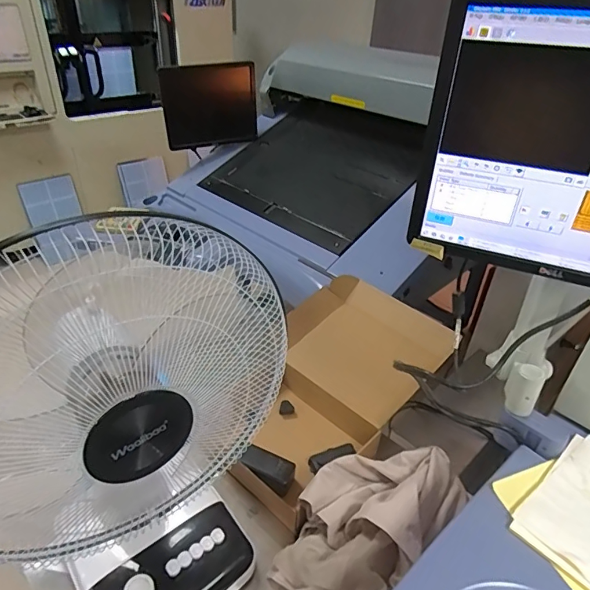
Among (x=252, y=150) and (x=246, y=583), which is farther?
(x=252, y=150)

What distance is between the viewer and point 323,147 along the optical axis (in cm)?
173.7

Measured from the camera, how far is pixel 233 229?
1673 mm

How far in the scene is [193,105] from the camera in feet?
5.621

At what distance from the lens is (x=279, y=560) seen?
2.456 ft

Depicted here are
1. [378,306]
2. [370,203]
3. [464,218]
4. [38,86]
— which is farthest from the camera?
[38,86]

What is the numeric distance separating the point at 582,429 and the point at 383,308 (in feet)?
1.988

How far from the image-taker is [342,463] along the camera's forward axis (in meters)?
0.843

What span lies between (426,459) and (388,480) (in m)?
0.085

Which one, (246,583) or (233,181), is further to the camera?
(233,181)

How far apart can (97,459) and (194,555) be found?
0.352 metres

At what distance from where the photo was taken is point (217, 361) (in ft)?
2.223

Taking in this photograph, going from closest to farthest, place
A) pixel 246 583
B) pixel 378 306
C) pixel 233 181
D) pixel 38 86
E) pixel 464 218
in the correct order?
1. pixel 464 218
2. pixel 246 583
3. pixel 378 306
4. pixel 233 181
5. pixel 38 86

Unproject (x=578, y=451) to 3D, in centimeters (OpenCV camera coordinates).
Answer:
(43.2, 23.8, 68.8)

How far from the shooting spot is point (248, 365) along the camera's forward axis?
70.6 centimetres

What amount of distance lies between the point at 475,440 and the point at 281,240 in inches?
33.94

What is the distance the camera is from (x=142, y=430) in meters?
0.520

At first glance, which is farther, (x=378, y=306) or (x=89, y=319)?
(x=378, y=306)

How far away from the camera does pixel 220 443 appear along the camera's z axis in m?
0.727

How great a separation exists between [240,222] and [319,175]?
339mm

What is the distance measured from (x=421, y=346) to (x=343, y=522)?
2.052 ft

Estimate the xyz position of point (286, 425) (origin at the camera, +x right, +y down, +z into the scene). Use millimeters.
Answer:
(-20, 304, 1053)

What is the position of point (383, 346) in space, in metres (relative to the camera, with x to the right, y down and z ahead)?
(0.249, 0.145, 1.266)
